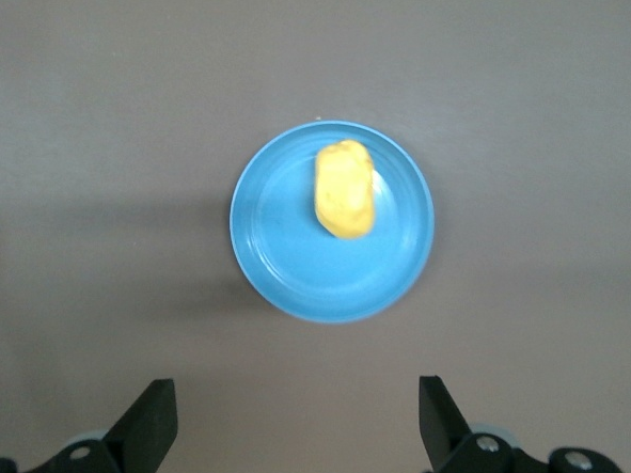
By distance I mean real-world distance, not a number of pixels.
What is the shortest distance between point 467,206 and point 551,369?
204mm

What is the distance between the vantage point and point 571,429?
0.449 meters

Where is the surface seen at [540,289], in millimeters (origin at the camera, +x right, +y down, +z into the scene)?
(237, 56, 426)

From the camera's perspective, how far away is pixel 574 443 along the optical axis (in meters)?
0.451

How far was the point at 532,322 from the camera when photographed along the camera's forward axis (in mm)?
432

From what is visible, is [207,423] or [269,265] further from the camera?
[207,423]

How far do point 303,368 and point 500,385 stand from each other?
0.705 feet

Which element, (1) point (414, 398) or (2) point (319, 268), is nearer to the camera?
(2) point (319, 268)

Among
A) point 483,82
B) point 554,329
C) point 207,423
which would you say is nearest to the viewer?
point 483,82

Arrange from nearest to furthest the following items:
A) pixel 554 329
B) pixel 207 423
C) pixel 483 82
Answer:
pixel 483 82 < pixel 554 329 < pixel 207 423

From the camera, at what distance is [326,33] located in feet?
1.297

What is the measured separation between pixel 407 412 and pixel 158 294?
29.8 cm

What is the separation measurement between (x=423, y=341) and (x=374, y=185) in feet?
0.574

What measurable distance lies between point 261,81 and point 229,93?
0.110 feet

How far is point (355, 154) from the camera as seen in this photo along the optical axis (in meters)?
0.369

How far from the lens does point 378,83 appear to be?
40.1cm

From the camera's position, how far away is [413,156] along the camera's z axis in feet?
1.350

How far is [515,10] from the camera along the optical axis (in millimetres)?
387

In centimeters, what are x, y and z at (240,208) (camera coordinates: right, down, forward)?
(-7.3, -2.7, 40.5)

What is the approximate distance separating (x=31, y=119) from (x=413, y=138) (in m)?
0.381

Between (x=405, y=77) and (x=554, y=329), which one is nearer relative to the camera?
(x=405, y=77)

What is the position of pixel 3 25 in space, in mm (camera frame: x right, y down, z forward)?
(-300, -203, 401)

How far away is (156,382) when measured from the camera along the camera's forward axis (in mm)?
147
